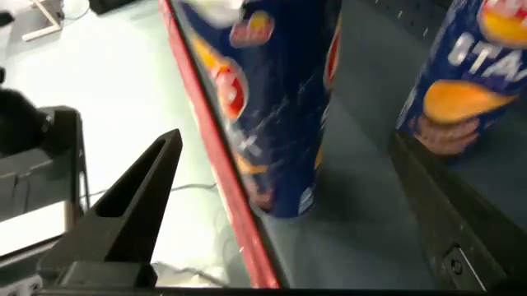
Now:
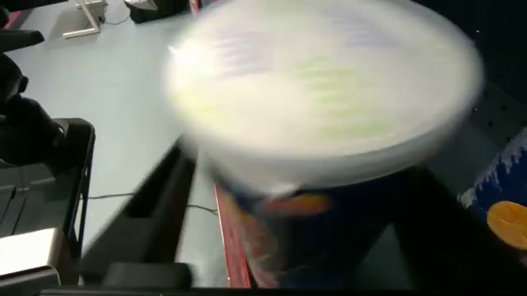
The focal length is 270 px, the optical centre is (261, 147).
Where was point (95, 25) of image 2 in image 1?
[54, 22]
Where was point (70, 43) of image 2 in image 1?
[31, 45]
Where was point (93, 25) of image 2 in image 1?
[53, 23]
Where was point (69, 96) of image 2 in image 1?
[44, 100]
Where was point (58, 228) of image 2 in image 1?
[67, 201]
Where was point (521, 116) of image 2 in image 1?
hidden
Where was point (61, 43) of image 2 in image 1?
[22, 47]
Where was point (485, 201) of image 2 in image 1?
[421, 92]
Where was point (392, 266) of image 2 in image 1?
[360, 168]
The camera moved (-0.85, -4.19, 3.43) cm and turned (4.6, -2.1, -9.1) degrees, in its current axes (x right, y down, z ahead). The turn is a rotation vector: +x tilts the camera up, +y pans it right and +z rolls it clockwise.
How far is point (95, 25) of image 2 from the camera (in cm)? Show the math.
Same point in image 1: (54, 22)
Lens distortion: small
Without the rotation = (54, 22) rotated by (-4.6, 2.1, 9.1) degrees = (95, 22)
Disparity in y = 22 - 25 = -3 px, too small to triangulate
Depth by eye: about 229.2 cm
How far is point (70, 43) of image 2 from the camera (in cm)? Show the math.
Same point in image 1: (31, 45)
Lens distortion: small
Without the rotation = (31, 45) rotated by (-4.6, 2.1, 9.1) degrees = (70, 40)
Disparity in y = 40 - 43 = -3 px, too small to triangulate
Depth by eye: about 230.5 cm
